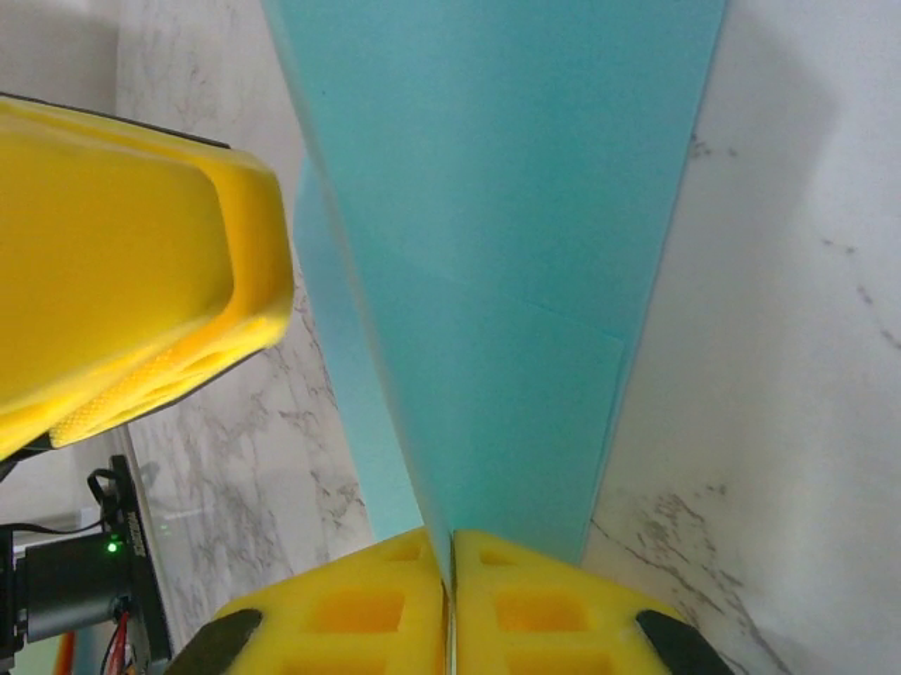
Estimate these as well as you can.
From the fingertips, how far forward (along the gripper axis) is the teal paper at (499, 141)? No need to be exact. Looks like 2 cm.
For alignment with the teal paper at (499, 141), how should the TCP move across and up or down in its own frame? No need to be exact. The gripper should go 1 cm right and 6 cm up.
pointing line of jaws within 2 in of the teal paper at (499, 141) no
